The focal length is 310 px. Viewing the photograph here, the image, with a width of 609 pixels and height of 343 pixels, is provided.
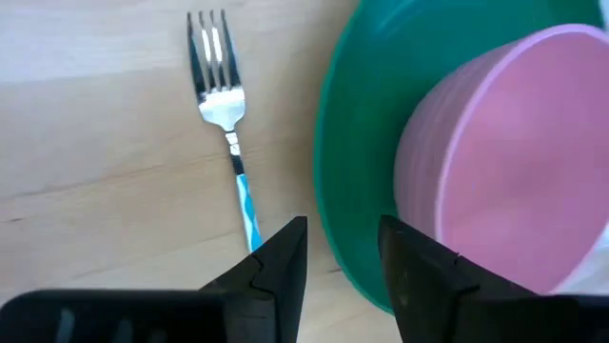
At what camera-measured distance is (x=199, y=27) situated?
0.479 ft

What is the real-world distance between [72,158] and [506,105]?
260 mm

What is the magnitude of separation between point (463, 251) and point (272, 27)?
0.198 meters

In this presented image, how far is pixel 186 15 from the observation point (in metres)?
0.143

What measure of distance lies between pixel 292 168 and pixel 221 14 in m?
0.087

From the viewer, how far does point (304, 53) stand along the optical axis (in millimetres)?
168

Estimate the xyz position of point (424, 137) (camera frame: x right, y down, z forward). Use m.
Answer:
(0.061, -0.019, 0.159)

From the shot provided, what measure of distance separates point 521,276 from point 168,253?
22.4cm

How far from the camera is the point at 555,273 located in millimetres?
201

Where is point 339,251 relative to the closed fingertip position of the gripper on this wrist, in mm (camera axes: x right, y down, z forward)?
(9, 26, 73)

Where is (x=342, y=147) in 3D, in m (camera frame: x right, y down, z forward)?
(0.020, -0.016, 0.180)

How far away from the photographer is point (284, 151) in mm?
177

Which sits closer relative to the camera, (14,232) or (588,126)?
(14,232)

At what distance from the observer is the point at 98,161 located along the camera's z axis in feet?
0.469

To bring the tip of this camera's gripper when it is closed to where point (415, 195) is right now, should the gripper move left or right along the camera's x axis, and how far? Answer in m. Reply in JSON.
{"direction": "right", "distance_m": 0.046}

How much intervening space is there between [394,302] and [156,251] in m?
0.129

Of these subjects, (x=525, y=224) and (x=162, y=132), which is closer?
(x=162, y=132)

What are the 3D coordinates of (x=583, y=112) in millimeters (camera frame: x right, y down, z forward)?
(174, -39, 191)

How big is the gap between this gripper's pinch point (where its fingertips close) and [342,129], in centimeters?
8.2

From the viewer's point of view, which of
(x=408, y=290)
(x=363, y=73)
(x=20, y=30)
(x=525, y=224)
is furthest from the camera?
(x=525, y=224)

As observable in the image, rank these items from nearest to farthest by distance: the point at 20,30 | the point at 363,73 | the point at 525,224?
the point at 20,30 < the point at 363,73 < the point at 525,224

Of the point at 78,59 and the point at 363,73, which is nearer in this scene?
the point at 78,59

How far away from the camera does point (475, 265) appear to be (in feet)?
0.219

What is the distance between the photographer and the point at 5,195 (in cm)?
13.3

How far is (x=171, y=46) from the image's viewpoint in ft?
0.471

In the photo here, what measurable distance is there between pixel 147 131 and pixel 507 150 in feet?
0.789

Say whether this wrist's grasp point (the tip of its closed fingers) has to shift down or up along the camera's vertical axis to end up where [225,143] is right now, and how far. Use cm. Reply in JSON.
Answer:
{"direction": "up", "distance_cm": 3.6}
